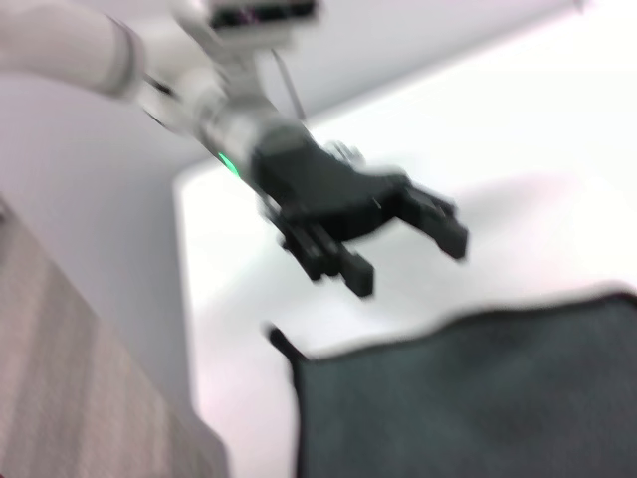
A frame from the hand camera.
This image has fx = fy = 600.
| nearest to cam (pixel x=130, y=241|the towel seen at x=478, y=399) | the towel seen at x=478, y=399 |
